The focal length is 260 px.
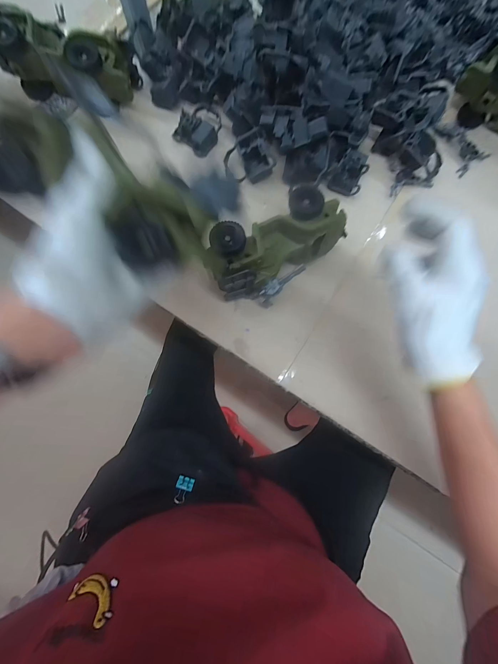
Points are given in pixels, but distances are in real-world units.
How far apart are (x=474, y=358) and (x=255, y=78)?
478mm

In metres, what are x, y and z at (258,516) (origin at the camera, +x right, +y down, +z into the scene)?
(0.011, 0.210, 0.290)

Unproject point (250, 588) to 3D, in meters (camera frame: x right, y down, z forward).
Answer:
(0.001, 0.188, 0.188)

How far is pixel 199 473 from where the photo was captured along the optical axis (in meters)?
0.324

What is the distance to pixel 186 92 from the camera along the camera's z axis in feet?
1.444

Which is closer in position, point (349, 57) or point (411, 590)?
point (349, 57)

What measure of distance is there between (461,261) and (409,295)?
42 millimetres

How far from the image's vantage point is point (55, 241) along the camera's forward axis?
162 mm

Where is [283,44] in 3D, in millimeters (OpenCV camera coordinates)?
(53, -440, 393)

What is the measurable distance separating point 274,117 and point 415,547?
128.0 centimetres

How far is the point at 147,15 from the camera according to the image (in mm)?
417

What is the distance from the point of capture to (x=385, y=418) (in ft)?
1.144

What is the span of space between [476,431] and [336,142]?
0.428 meters

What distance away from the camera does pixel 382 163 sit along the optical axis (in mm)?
436

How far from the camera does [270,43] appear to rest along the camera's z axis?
38.6 centimetres

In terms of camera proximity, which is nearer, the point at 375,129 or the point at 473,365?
the point at 473,365

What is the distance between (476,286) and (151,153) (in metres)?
0.582

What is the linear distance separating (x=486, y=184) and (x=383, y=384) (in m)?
0.387

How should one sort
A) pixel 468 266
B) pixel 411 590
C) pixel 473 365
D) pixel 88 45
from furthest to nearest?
pixel 411 590 > pixel 88 45 > pixel 473 365 > pixel 468 266

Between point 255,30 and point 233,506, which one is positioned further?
point 255,30

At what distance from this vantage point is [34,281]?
158 millimetres

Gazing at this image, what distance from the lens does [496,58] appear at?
15.48 inches

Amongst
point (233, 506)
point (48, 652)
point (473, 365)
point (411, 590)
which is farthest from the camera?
point (411, 590)
